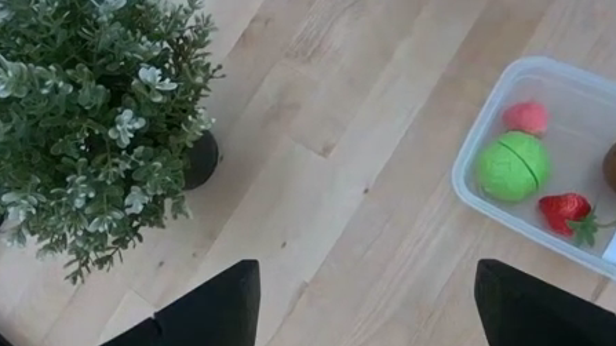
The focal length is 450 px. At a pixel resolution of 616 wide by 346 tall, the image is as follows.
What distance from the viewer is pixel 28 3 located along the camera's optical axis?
0.247 meters

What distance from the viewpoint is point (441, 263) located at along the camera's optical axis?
350 millimetres

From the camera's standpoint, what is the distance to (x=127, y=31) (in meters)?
0.284

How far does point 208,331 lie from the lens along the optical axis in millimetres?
73

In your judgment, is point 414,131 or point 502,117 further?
point 414,131

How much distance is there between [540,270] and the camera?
1.085 ft

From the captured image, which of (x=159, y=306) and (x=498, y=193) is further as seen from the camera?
(x=159, y=306)

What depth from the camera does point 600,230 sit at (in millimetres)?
324

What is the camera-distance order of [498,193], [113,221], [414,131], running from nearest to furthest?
1. [113,221]
2. [498,193]
3. [414,131]

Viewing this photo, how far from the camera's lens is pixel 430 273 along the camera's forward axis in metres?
0.350

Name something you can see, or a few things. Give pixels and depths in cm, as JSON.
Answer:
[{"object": "green ball", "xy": [513, 167], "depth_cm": 31.8}, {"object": "strawberry", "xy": [564, 211], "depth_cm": 31.4}]

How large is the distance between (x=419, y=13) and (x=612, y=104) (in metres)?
0.177

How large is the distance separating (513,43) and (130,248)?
38.9 centimetres

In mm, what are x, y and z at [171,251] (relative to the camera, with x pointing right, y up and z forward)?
(-125, -72, 410)

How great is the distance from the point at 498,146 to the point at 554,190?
0.067 meters

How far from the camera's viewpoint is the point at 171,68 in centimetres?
29.2

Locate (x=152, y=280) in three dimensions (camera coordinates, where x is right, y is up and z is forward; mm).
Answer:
(-142, -99, 408)

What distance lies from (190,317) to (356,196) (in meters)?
0.313
